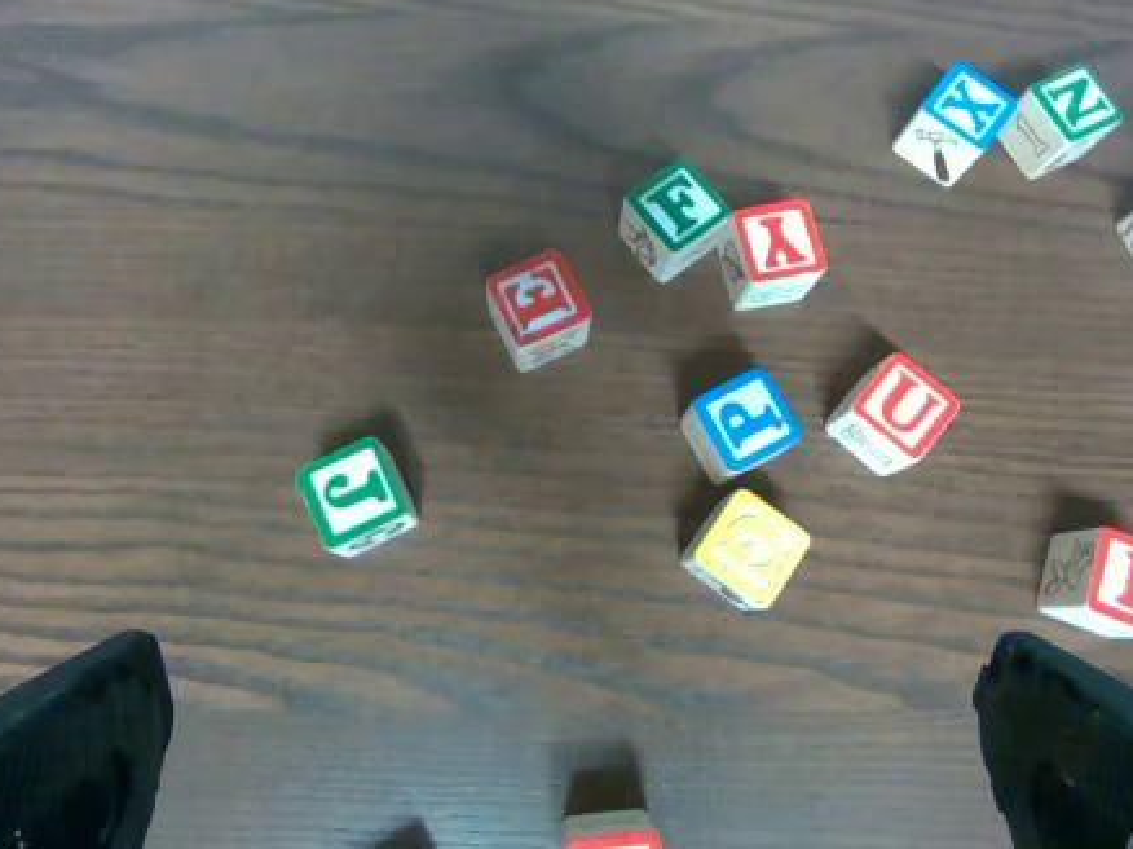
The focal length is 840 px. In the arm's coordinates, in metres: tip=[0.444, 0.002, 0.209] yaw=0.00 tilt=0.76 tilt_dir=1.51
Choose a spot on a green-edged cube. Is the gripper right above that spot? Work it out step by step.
Green-edged cube: pixel (363, 511)
Going straight down, the gripper lands at: (529, 658)
Error right in the image ~ -0.057 m
Error up in the image ~ 0.047 m
Image right, in the arm's axes = (cos(yaw), sin(yaw)) = (cos(0.00), sin(0.00)) = (1.000, 0.000)
Image up, in the arm's axes = (-sin(yaw), cos(yaw)) = (0.000, 1.000)
Move = error right * image right + error up * image up = -0.057 * (1.000, 0.000) + 0.047 * (0.000, 1.000) = (-0.057, 0.047) m
Target = tip + move = (0.444, 0.002) + (-0.057, 0.047) = (0.387, 0.049) m
Distance to move = sqrt((-0.057)**2 + 0.047**2) = 0.074 m
Lined up (within 0.02 m)? 0.074 >= 0.02, so no
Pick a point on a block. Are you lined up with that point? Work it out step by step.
Block: pixel (1111, 588)
Going straight down, the gripper lands at: (529, 658)
Error right in the image ~ 0.197 m
Error up in the image ~ 0.024 m
Image right, in the arm's axes = (cos(yaw), sin(yaw)) = (cos(0.00), sin(0.00)) = (1.000, 0.000)
Image up, in the arm's axes = (-sin(yaw), cos(yaw)) = (0.000, 1.000)
Move = error right * image right + error up * image up = 0.197 * (1.000, 0.000) + 0.024 * (0.000, 1.000) = (0.197, 0.024) m
Target = tip + move = (0.444, 0.002) + (0.197, 0.024) = (0.641, 0.026) m
Distance to move = sqrt(0.197**2 + 0.024**2) = 0.198 m
Lined up (within 0.02 m)? 0.198 >= 0.02, so no
